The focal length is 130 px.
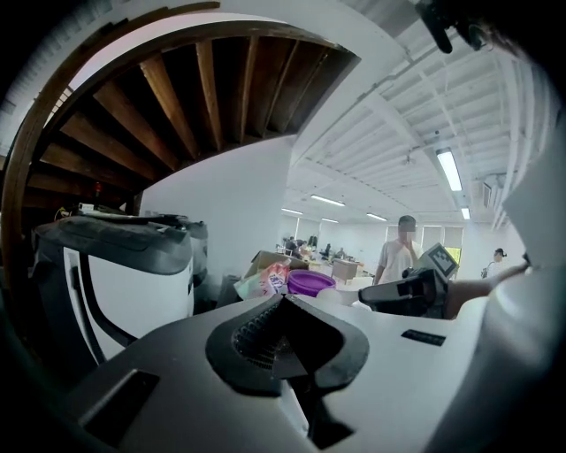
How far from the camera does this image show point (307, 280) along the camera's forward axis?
1.575 ft

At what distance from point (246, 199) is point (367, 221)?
542.1cm

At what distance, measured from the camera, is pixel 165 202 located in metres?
1.227

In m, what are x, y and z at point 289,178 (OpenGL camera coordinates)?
(0.203, 1.332, -3.442)

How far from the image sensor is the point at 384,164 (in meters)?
1.897

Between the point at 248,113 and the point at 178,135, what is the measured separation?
70.1 cm

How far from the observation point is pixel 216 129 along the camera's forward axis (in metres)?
1.009

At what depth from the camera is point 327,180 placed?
3.079m

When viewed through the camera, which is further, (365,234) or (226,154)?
(365,234)

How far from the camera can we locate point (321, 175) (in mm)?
2598

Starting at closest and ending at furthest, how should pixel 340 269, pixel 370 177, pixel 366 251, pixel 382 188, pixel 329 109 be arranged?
pixel 329 109 → pixel 370 177 → pixel 382 188 → pixel 340 269 → pixel 366 251

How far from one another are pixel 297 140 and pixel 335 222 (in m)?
5.066

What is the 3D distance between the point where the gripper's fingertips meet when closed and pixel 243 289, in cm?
42.7

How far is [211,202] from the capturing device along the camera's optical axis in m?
1.412

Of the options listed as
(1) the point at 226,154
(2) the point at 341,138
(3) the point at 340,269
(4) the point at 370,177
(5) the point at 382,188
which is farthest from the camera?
(3) the point at 340,269

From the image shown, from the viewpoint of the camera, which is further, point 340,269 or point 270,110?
point 340,269

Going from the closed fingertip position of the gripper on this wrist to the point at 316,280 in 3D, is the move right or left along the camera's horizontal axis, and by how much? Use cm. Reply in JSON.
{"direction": "right", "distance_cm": 12.0}

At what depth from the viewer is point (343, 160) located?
2209 mm

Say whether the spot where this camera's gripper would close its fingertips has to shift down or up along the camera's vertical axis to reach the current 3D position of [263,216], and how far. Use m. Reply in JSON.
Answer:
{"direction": "up", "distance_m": 0.200}

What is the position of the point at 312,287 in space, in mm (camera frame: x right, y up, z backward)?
(91, -178, -372)

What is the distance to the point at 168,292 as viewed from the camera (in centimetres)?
31.4

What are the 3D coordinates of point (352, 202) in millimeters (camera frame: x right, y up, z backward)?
(2333, 860, -4097)

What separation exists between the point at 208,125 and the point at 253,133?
0.645 m

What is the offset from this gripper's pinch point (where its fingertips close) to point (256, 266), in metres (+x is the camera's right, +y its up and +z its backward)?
(-0.224, -0.280, -1.005)

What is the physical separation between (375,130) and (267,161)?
149.3cm

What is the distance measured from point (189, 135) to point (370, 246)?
6.273 m

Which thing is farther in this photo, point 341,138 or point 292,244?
point 292,244
